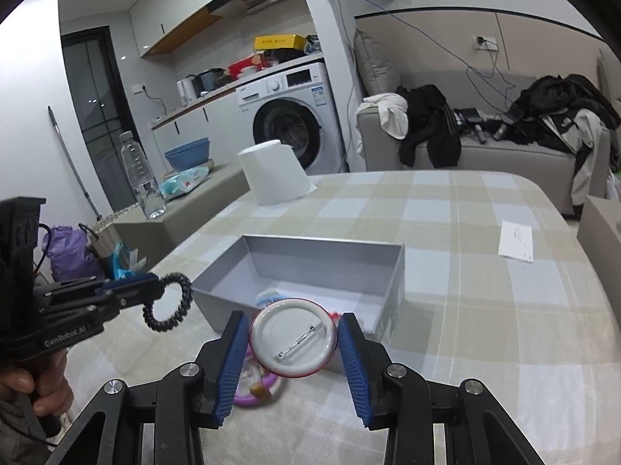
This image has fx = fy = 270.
If someone at the camera is told to take the leftmost of the two, which do they pick, the white paper roll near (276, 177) or the white card near (515, 237)? Answer: The white paper roll
Which way would a fan aimed from the white paper roll at the white card near (515, 237) push the air, left or right as seen by the camera? Answer: Right
Using a camera frame where z increases straight out from the lens, is the z value of the white paper roll larger than that of the white card near (515, 237)? Answer: Yes
If the true camera distance of the white card near (515, 237) were mistakenly recorded as the distance of the white paper roll, would the recorded value for the white paper roll be too high or too low? Answer: Too low
